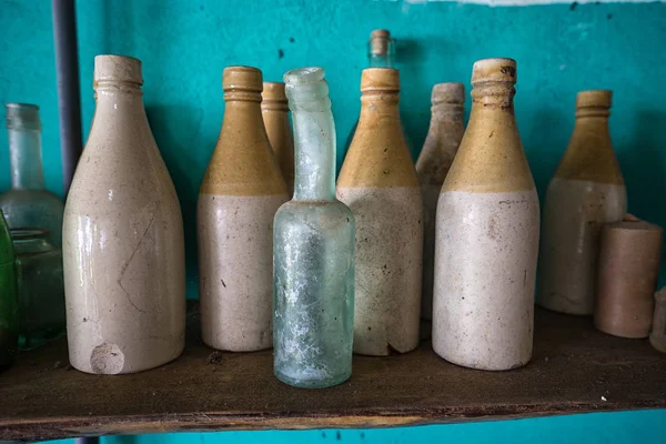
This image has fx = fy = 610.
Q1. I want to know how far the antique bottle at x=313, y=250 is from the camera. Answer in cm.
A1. 38.7 cm

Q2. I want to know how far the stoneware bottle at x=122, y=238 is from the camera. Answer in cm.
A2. 39.8 cm

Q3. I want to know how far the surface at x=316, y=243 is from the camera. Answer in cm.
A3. 38.6 cm

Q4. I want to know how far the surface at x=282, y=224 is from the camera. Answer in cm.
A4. 39.1 cm

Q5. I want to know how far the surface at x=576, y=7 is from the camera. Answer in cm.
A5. 55.9 cm

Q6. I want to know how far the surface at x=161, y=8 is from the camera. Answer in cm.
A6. 54.6 cm

